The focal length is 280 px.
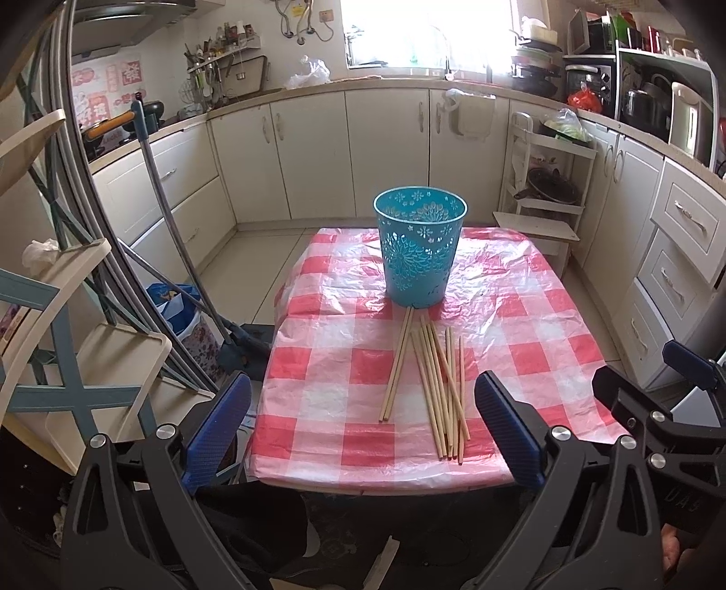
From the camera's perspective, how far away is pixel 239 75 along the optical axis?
1.224 metres

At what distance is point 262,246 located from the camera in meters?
1.461

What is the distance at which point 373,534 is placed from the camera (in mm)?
476

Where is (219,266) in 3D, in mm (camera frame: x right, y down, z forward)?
(-754, -156, 1355)

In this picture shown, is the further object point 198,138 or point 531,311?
point 198,138

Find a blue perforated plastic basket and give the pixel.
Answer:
(420, 248)

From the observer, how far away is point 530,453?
6.2 centimetres

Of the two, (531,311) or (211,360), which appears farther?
(211,360)

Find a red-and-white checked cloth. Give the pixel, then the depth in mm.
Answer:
[536, 345], 358 mm

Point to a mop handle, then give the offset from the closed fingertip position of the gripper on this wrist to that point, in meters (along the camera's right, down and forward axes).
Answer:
(168, 213), offset (-0.386, -0.198, 0.317)

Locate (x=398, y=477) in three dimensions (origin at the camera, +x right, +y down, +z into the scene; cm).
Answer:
(3.9, 18.8, 24.3)

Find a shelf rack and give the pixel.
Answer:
(64, 318)

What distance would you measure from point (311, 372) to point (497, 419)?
29.8 centimetres

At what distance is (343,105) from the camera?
41.33 inches

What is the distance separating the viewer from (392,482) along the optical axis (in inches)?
9.42

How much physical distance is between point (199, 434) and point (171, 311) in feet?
2.234

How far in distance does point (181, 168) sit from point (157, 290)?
0.712 metres

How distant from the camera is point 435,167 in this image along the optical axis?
3.902ft

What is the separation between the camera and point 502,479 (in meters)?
0.223

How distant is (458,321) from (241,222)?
4.959ft

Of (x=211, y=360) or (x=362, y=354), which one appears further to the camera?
(x=211, y=360)
